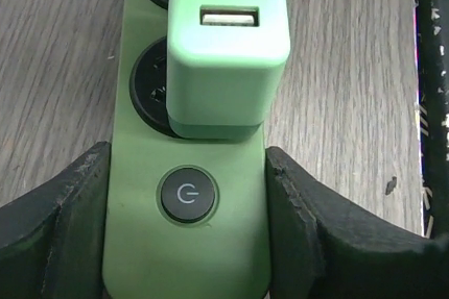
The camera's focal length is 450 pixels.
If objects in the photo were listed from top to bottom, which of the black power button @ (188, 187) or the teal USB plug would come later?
the black power button
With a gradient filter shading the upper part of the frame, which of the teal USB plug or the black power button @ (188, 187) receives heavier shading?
the teal USB plug
